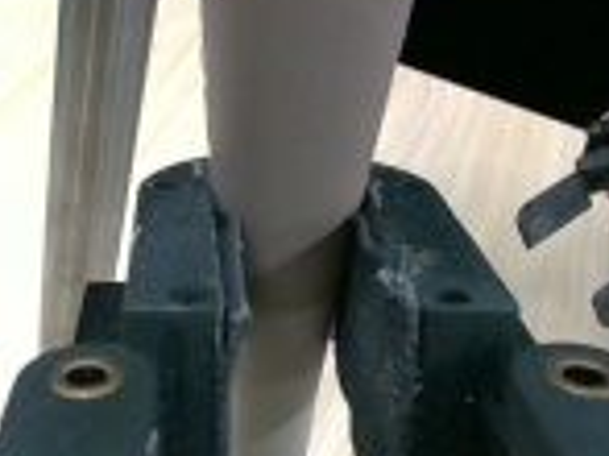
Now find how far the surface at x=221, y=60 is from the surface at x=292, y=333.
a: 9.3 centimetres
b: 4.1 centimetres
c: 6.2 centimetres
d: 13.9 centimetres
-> b: 4.1 centimetres
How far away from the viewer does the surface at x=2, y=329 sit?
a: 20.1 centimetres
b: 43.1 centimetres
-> b: 43.1 centimetres
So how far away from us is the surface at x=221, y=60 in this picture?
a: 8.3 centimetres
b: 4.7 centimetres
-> a: 8.3 centimetres
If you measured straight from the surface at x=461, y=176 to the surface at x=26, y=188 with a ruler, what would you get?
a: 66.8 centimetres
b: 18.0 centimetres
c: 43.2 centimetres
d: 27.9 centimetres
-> d: 27.9 centimetres
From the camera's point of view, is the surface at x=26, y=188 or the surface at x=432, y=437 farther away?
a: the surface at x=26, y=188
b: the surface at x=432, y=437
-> a: the surface at x=26, y=188
